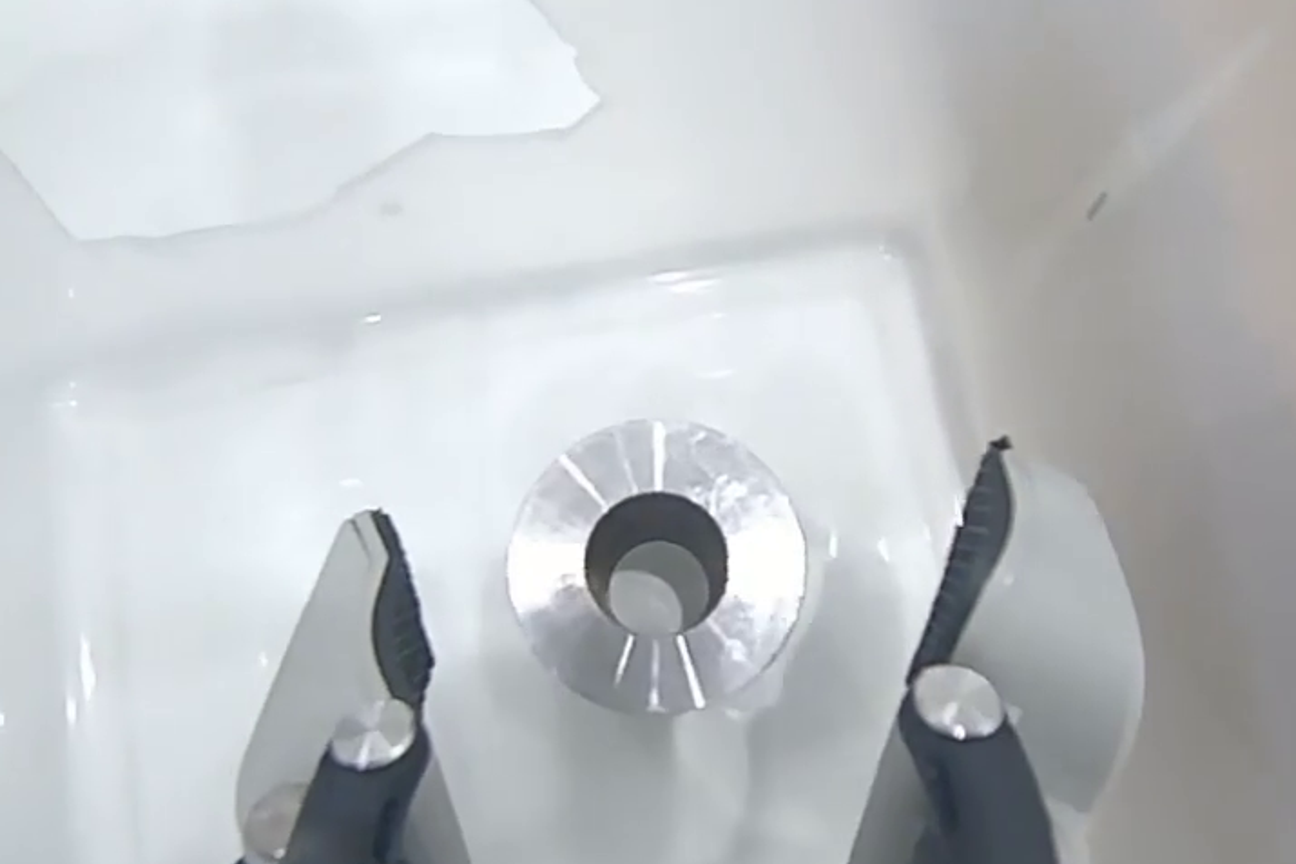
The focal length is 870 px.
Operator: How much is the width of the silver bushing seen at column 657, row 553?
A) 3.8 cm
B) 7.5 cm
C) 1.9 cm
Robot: A
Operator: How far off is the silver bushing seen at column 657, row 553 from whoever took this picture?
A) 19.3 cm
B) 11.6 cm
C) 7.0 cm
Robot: B
